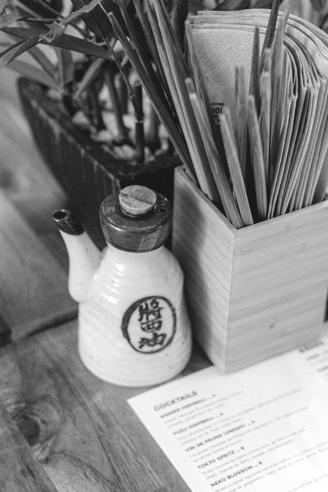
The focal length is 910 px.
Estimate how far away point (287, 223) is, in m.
0.56
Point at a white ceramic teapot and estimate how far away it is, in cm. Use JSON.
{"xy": [129, 291], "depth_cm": 57.0}
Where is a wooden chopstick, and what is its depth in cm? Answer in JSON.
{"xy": [215, 161], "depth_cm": 52.2}
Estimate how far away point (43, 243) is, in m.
0.72
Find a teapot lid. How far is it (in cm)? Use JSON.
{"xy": [136, 219], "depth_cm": 55.1}
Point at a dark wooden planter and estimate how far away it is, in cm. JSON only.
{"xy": [87, 160], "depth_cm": 64.3}
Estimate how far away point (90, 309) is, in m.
0.59
